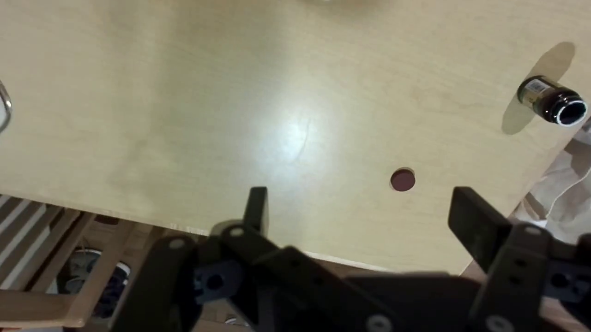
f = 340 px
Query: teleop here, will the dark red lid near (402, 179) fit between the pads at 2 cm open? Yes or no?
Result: no
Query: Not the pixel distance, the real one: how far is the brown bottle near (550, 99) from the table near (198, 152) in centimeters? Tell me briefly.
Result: About 51.4 cm apart.
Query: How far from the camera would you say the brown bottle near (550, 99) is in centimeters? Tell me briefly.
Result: 44.4 cm from the camera.
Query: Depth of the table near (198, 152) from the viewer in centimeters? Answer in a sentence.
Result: That's 56.5 cm.
